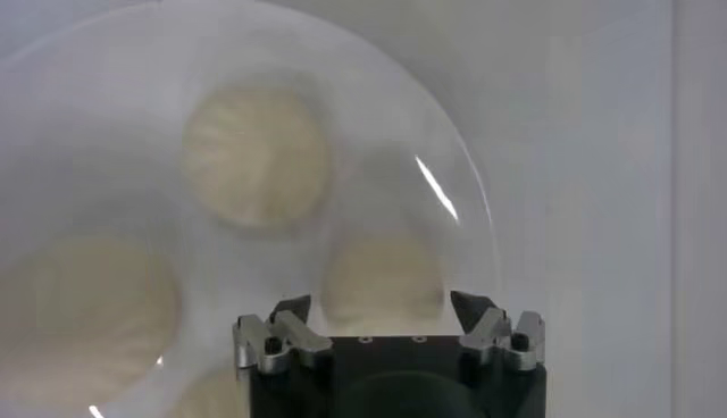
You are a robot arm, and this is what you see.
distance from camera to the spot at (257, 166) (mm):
223
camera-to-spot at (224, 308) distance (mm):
217
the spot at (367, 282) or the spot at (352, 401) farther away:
spot at (367, 282)
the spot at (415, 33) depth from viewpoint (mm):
264
